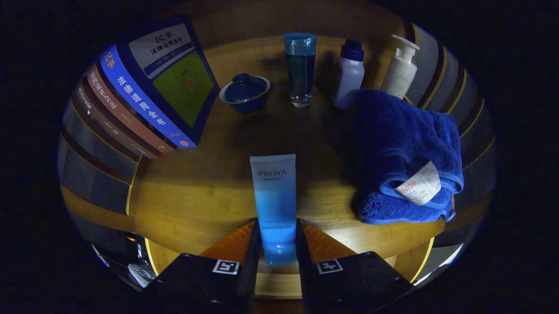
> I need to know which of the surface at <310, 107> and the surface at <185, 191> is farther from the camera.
surface at <310, 107>
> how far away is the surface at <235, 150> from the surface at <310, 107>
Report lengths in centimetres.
14.5
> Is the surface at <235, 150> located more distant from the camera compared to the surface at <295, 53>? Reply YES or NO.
YES
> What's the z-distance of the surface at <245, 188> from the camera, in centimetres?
17.8
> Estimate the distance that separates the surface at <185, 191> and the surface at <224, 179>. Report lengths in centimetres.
6.6
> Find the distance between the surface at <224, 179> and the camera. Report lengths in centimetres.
18.7
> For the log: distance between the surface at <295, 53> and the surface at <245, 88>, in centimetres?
9.1
